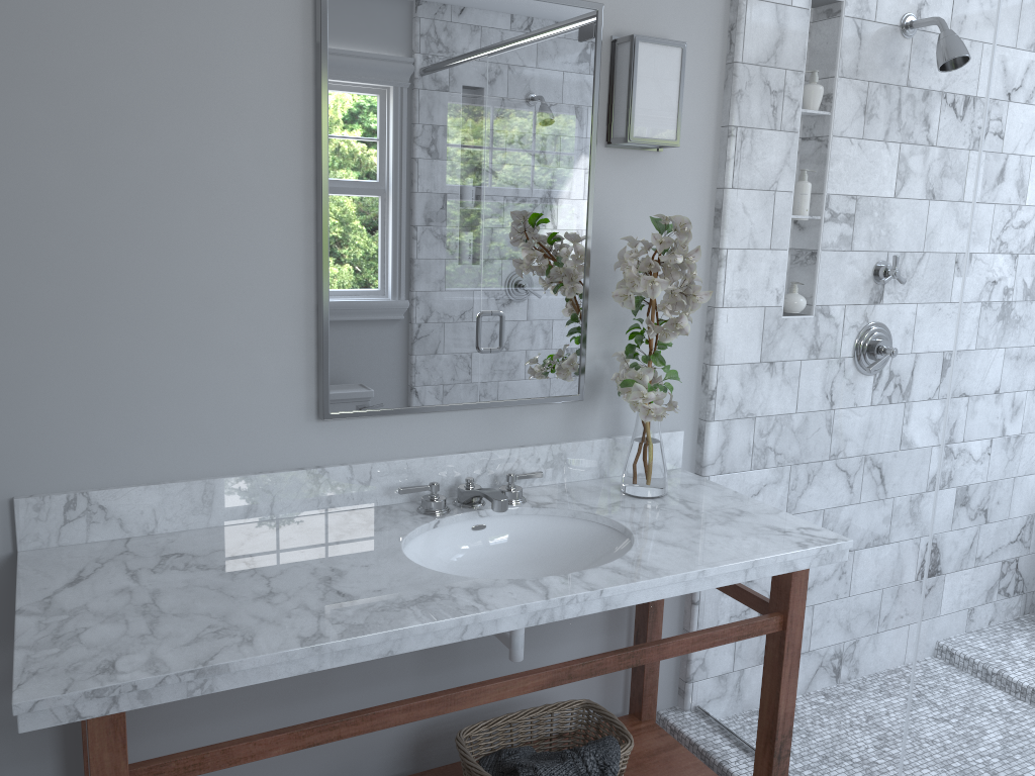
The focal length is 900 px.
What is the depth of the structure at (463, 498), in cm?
216.0
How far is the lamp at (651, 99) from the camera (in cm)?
224.1
